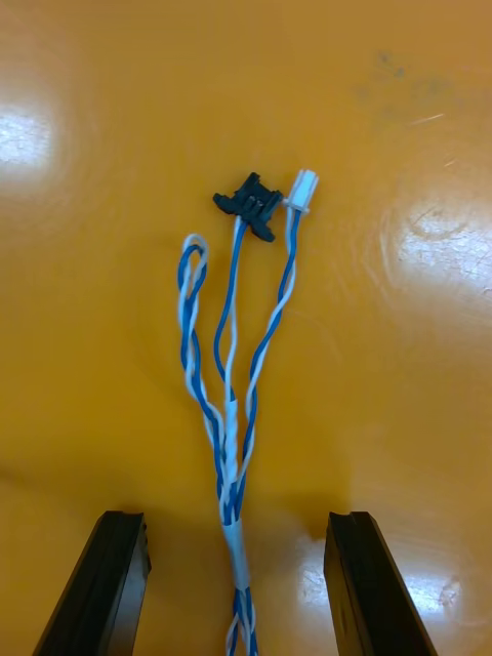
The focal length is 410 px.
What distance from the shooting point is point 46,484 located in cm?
9.8

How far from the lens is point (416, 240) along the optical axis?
9.3 centimetres

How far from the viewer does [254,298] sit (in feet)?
0.306

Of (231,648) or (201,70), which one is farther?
(231,648)

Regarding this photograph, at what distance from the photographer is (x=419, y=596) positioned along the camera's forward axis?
11.3cm

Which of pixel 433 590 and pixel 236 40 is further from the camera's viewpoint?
pixel 433 590

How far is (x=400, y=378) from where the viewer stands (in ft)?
0.327

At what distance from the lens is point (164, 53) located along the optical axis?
8.3 centimetres

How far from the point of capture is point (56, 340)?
0.092 metres

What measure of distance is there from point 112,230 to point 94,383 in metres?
0.035

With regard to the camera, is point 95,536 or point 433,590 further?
point 433,590

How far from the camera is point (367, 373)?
3.89 inches

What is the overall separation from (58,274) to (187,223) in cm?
3.0

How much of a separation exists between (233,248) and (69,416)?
0.055m

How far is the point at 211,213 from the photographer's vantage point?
8.9cm

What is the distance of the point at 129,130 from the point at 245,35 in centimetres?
3.1

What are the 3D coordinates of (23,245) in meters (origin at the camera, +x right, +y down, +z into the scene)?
(-0.047, -0.018, 0.088)

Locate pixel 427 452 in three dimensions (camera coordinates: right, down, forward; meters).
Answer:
(0.049, 0.032, 0.104)

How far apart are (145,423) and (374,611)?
0.199 ft

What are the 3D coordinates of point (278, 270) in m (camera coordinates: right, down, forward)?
(0.009, -0.013, 0.093)

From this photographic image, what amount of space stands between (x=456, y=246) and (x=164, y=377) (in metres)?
0.075
